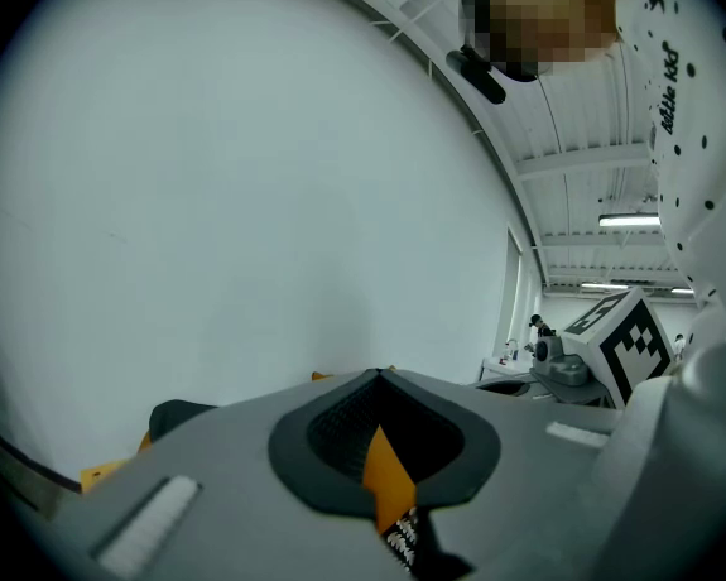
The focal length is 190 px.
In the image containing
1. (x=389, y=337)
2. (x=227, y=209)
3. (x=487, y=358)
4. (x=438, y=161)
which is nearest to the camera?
(x=227, y=209)

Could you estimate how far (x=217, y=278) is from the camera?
0.429 meters

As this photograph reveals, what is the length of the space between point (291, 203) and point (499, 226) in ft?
5.930

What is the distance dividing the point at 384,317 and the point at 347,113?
831 millimetres

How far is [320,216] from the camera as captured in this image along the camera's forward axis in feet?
1.867

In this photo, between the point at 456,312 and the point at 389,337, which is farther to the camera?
the point at 456,312

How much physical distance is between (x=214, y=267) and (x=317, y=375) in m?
0.405

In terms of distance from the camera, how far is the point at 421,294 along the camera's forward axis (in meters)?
0.861

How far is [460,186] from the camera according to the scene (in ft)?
3.409

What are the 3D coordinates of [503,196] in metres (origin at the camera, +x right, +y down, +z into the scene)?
(1.474, -0.989, 1.577)

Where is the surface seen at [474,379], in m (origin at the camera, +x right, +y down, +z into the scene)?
(0.889, 0.740, 1.337)

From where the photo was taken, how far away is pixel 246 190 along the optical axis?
17.43 inches

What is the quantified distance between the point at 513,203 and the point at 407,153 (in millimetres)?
1988

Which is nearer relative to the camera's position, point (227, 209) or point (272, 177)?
point (227, 209)

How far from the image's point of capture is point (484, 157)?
129.7 cm

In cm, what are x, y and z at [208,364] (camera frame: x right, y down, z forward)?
(-41.0, 19.9, 42.3)

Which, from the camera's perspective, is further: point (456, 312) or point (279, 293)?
point (456, 312)

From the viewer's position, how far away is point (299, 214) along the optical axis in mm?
534

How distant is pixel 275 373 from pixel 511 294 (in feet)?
10.171

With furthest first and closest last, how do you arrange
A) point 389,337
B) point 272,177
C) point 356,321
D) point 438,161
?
point 438,161 → point 389,337 → point 356,321 → point 272,177

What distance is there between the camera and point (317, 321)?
591mm

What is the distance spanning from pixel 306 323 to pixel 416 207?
68.1 cm

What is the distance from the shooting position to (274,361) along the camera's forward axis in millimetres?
522
